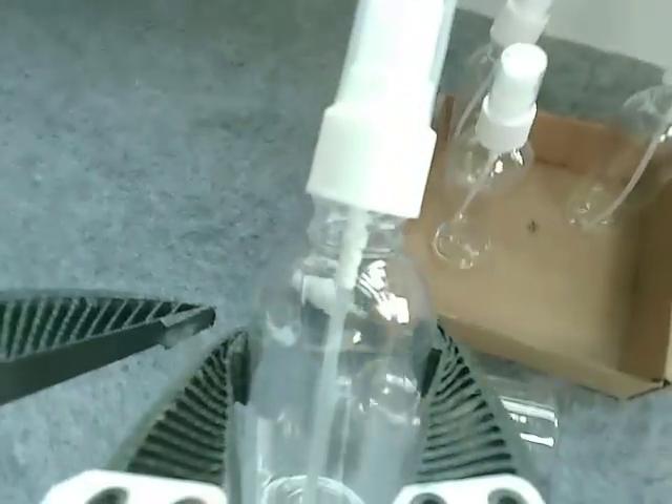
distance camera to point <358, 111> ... 3.8 inches
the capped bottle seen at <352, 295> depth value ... 4.1 inches
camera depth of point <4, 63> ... 16.2 inches
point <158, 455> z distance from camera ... 3.1 inches
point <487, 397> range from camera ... 3.8 inches
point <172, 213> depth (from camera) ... 12.7 inches
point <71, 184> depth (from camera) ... 13.4 inches
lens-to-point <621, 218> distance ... 12.0 inches
